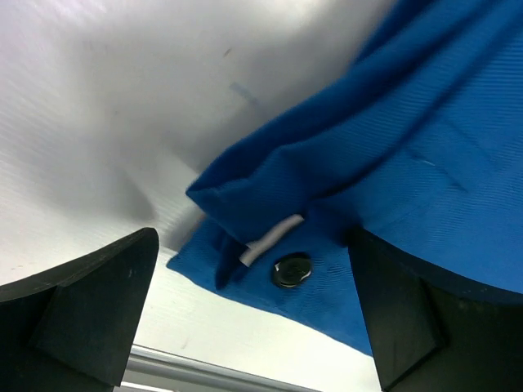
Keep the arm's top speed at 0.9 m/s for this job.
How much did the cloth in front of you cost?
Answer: Can't tell from a photo.
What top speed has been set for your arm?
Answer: 0.9 m/s
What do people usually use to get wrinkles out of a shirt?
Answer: An iron or a steamer.
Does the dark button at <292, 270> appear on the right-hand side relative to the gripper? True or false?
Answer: true
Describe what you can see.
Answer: A creased piece of blue fabric with a dark button lies on a pale surface, with two dark gripper fingers at the lower edges of the view.
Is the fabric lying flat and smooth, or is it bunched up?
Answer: It is bunched up, with folds and creases in it.
